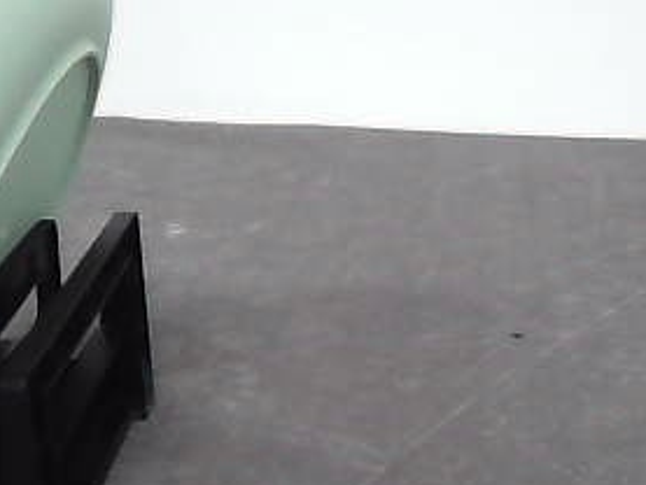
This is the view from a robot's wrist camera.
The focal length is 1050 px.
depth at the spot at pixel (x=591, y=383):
418 mm
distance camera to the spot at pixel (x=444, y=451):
372 mm
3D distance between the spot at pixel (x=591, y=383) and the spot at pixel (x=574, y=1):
342 mm
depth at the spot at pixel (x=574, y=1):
685 mm
